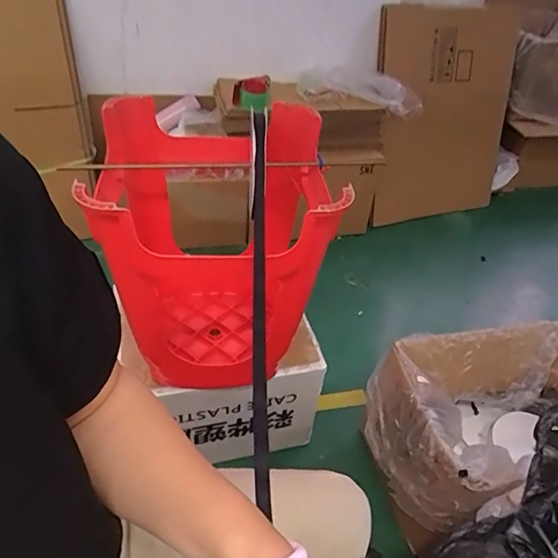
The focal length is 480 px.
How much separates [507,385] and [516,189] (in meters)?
1.539

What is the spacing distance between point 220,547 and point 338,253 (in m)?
1.613

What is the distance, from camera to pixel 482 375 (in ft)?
3.643

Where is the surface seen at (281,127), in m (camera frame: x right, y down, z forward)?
(0.004, -0.274, 0.873)

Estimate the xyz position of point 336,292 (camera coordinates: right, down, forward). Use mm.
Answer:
(201, 48, 1675)

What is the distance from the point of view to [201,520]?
1.073 feet

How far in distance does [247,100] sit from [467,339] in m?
0.991

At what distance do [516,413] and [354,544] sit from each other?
76.4 centimetres

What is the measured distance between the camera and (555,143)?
204.3cm

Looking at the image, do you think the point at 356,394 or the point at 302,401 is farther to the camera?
the point at 356,394

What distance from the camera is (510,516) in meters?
0.636

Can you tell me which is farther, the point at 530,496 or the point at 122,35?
the point at 122,35

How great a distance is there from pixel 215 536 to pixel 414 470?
0.725 metres

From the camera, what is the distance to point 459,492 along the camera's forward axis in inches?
32.67

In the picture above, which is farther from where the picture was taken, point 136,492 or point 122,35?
point 122,35

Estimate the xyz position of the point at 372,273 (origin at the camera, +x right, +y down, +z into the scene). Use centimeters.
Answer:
(34.7, -1.9, 179.5)

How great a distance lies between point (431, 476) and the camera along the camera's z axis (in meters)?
0.888

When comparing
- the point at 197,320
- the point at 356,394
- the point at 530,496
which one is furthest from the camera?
the point at 356,394

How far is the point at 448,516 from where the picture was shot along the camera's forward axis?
0.870 m

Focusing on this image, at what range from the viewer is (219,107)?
162.8 cm

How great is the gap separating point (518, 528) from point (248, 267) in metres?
0.691

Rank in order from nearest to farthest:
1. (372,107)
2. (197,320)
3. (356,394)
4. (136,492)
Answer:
(136,492) < (197,320) < (356,394) < (372,107)

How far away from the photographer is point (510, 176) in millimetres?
2185
